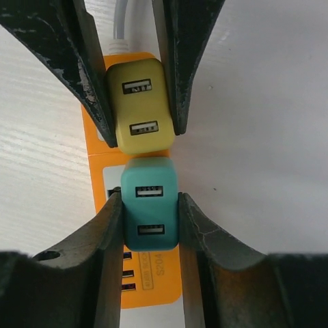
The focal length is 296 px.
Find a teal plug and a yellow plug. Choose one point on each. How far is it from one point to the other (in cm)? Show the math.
Teal plug: pixel (150, 206), depth ~ 13.3 cm
Yellow plug: pixel (142, 105), depth ~ 12.6 cm
Difference in the image plane ~ 4.4 cm
Depth difference = 13.3 - 12.6 = 0.7 cm
Distance = sqrt(difference in the image plane**2 + depth difference**2) = sqrt(4.4**2 + 0.7**2) = 4.5 cm
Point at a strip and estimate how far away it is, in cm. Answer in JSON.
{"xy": [156, 280], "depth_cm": 18.7}
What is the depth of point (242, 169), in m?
0.207
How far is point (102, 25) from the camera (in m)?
0.194
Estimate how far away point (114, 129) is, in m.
0.130
